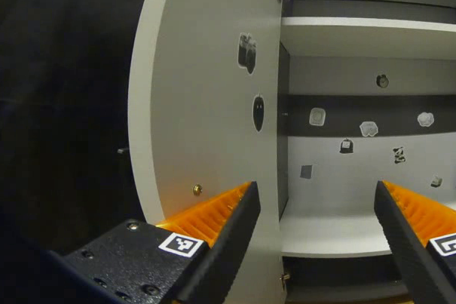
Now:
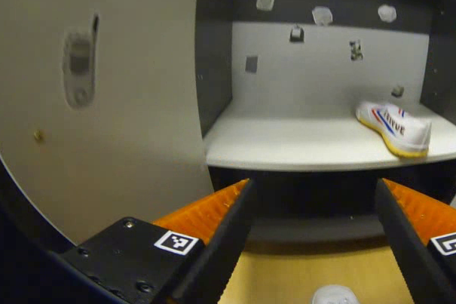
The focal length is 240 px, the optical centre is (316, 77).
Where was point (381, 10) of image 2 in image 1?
[419, 117]
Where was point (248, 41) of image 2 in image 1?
[303, 153]
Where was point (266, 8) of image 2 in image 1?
[318, 124]
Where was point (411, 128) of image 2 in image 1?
hidden
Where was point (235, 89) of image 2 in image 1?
[292, 193]
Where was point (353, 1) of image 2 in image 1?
[395, 111]
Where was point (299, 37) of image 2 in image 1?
[349, 148]
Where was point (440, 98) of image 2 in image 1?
out of view
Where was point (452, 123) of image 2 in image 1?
out of view
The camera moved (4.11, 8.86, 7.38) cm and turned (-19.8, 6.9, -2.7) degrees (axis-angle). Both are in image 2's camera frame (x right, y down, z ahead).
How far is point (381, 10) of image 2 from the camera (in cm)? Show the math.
In image 1: (419, 117)
Lens distortion: too large to triangulate
Depth ≈ 49.4 cm
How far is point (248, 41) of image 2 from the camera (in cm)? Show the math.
In image 1: (303, 153)
Lens distortion: too large to triangulate
Depth ≈ 49.1 cm
